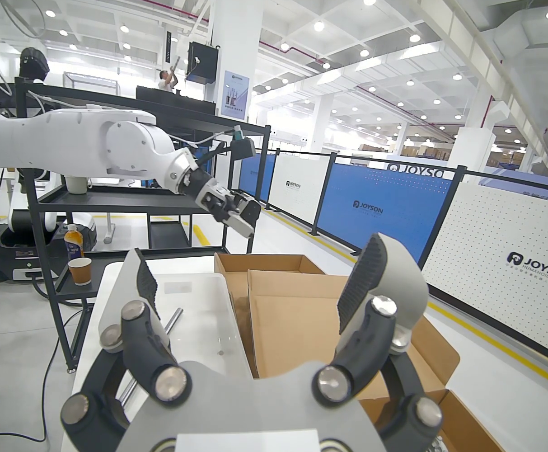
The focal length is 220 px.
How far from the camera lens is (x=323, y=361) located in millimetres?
331

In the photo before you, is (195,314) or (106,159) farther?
(195,314)

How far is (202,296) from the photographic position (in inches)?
20.00

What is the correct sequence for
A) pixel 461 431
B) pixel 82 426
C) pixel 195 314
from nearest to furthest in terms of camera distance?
pixel 82 426 < pixel 461 431 < pixel 195 314

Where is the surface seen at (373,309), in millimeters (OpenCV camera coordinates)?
(33, 28, 75)

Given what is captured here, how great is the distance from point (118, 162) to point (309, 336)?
0.426 m

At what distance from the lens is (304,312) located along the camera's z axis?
0.406 meters

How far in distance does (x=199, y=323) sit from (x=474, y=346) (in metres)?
1.687

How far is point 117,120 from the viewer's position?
313 millimetres

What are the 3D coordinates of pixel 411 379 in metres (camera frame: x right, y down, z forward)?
(0.044, 0.050, 0.070)

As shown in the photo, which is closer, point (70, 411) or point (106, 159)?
point (70, 411)

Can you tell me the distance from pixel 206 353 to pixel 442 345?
405 millimetres

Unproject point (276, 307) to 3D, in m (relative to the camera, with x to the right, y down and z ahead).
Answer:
(0.002, 0.151, 0.407)

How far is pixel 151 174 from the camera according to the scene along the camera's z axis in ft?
1.146

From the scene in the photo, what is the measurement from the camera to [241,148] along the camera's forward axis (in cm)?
37.4

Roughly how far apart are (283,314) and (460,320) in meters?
1.763

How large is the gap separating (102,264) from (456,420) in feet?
4.053

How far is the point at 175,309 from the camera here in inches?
18.03

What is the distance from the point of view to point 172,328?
41.6cm

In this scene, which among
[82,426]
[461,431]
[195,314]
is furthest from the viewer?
[195,314]

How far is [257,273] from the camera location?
461mm

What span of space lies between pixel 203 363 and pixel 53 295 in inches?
27.72

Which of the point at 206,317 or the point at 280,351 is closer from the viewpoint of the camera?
the point at 280,351
